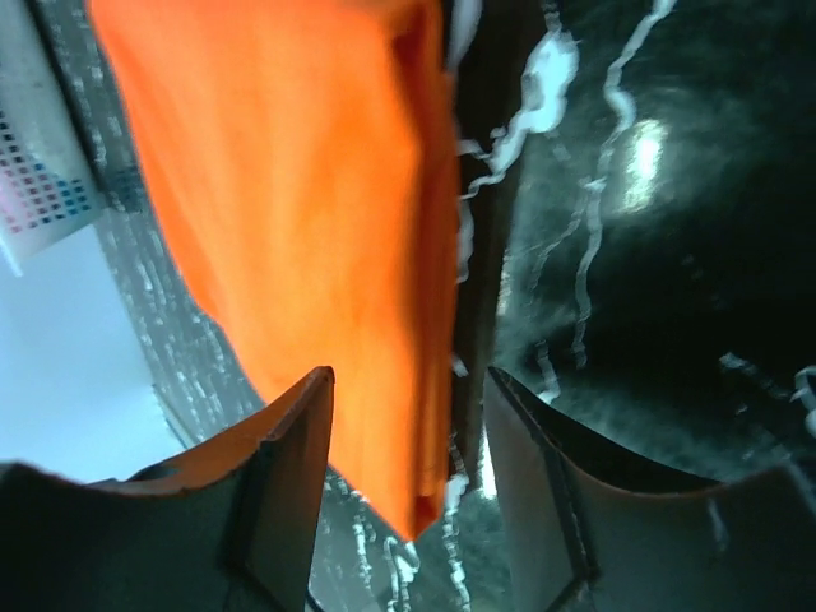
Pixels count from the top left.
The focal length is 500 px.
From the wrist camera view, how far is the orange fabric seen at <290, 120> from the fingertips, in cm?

I'd put it at 8.5cm.

